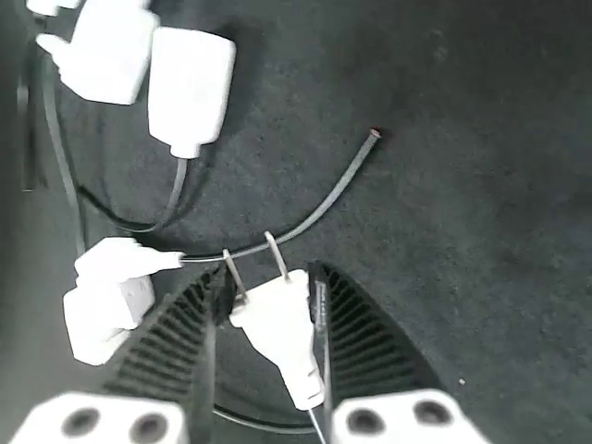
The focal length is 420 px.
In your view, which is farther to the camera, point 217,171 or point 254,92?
point 217,171

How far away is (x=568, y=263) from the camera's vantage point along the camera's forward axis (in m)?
0.148

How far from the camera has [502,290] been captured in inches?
6.40

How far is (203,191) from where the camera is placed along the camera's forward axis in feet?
0.736

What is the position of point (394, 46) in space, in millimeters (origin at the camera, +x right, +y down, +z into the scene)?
(38, -62, 155)

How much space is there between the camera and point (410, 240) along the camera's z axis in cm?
17.5

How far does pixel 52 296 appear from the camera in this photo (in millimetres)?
343

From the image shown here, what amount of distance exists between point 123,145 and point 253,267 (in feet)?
0.348

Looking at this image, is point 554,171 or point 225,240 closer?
point 554,171

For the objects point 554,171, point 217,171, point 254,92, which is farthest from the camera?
point 217,171

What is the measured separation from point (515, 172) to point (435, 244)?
4.0cm

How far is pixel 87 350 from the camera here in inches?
10.77

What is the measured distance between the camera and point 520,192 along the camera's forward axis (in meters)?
0.149

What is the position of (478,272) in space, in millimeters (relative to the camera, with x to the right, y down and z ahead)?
(74, 22, 165)

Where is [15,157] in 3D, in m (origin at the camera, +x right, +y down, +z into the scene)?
(-0.200, -0.042, 0.307)

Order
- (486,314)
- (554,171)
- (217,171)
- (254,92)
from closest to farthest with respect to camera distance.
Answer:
(554,171) < (486,314) < (254,92) < (217,171)

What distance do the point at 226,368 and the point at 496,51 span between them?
8.62 inches

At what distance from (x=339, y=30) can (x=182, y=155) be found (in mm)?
91

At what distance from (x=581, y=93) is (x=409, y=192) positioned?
64mm

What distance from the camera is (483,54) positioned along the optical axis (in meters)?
0.142

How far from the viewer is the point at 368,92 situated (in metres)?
0.165

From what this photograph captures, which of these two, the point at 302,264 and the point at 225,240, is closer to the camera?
the point at 302,264

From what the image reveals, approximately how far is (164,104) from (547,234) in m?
0.162
